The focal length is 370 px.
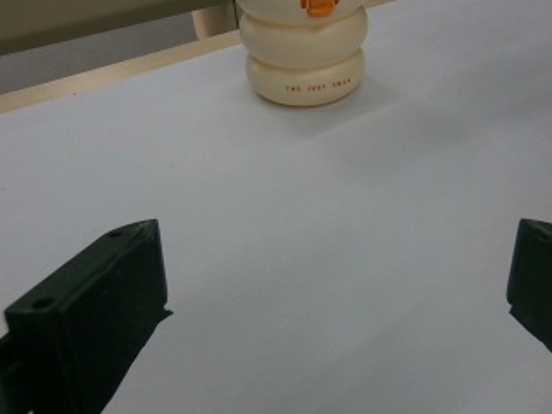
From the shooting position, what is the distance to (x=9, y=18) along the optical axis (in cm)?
129.5

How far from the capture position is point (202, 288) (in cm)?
19.6

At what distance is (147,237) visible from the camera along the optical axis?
8.6 centimetres

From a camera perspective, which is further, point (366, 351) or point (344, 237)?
point (344, 237)

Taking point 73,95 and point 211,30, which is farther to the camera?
point 211,30

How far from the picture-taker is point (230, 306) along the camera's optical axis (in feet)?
0.613

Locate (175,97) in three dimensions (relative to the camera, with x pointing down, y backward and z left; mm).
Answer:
(-98, -341, 89)

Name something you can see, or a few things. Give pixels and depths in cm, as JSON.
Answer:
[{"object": "cup", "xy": [304, 52], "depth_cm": 27.1}]

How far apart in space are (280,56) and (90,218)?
17.3 cm

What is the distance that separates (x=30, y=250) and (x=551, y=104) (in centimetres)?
38.5

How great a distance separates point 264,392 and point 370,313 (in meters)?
0.059

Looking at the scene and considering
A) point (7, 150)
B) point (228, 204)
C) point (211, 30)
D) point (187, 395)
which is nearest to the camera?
point (187, 395)

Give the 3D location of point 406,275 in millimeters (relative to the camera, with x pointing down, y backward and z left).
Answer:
(35, -188, -67)

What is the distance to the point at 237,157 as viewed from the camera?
0.271 m

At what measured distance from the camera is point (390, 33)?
406 millimetres

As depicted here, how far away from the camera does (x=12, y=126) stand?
1.083ft

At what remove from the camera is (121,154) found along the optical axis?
0.288m

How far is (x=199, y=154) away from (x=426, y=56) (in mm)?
249
